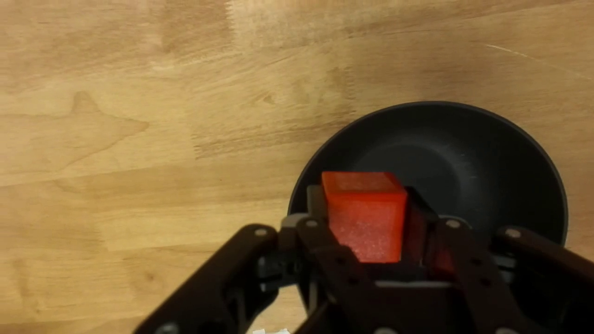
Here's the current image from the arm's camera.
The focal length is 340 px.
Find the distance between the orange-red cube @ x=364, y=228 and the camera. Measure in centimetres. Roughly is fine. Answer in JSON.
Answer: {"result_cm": 15}
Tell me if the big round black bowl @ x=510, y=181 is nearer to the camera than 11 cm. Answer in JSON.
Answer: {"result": false}
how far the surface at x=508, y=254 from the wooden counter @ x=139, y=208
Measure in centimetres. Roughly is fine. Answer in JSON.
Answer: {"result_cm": 29}
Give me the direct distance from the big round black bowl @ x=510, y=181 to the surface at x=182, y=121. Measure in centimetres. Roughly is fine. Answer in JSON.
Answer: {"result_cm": 25}
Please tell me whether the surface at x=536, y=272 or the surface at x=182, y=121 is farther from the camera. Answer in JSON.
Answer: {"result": "surface at x=182, y=121"}
